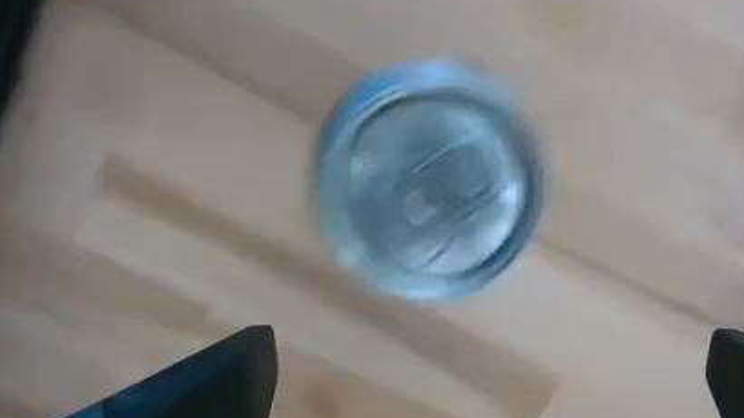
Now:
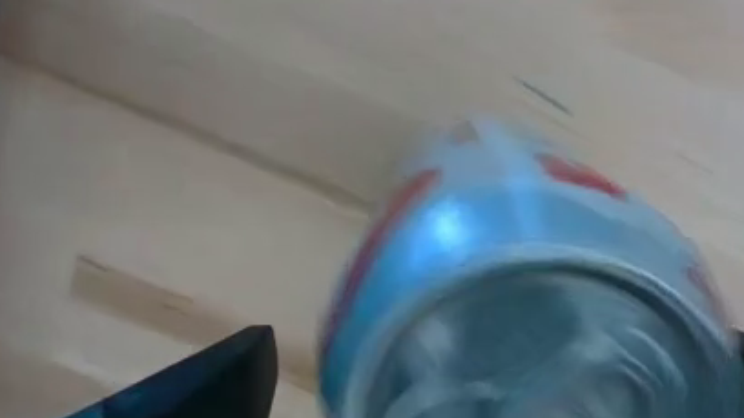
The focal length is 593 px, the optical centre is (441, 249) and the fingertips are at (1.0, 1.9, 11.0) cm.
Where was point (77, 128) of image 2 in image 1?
[120, 56]
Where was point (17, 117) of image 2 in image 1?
[74, 44]
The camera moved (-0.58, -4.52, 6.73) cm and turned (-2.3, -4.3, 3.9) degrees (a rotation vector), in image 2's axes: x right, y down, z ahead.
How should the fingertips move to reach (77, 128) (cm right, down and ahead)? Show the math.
Same point in image 1: (120, 56)
Lens distortion: small
With the camera's turn undone = (120, 56) rotated by (2.3, 4.3, -3.9) degrees = (159, 58)
Parallax in x = 159 − 77 = 82 px
Pixels from centre = 159 − 441 = -282 px
Depth = (focal length × move right − pixels from centre × move ahead) ÷ parallax = (593 × (-0.58) − (-282) × 6.73) ÷ 82 = (-343.94 − (-1897.86)) ÷ 82 = 1553.92 ÷ 82 = 19.0 cm
Right of the camera = (x − centre x) × depth ÷ focal length = (77 − 441) × 19.0 ÷ 593 = -11.7 cm
Down from the camera = (y − centre y) × depth ÷ focal length = (128 − 249) × 19.0 ÷ 593 = -3.9 cm
From the fingertips = (right, down, depth) − fingertips = (-11.7, -3.9, 19.0) − (1.0, 1.9, 11.0) = (-12.7, -5.8, 8.0) cm
If I closed now, would that point be between the fingertips? no
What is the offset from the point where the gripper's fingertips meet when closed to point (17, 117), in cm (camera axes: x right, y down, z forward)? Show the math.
Same point in image 1: (74, 44)
Lens distortion: small
With the camera's turn undone = (74, 44) rotated by (2.3, 4.3, -3.9) degrees = (115, 50)
Parallax in x = 115 − 17 = 98 px
Pixels from centre = 115 − 441 = -326 px
Depth = (focal length × move right − pixels from centre × move ahead) ÷ parallax = (593 × (-0.58) − (-326) × 6.73) ÷ 98 = (-343.94 − (-2193.98)) ÷ 98 = 1850.04 ÷ 98 = 18.9 cm
Right of the camera ≈ -13.7 cm
Down from the camera ≈ -4.3 cm
From the fingertips = (right, down, depth) − fingertips = (-13.7, -4.3, 18.9) − (1.0, 1.9, 11.0) = (-14.7, -6.2, 7.9) cm
If I closed now, would that point be between the fingertips? no
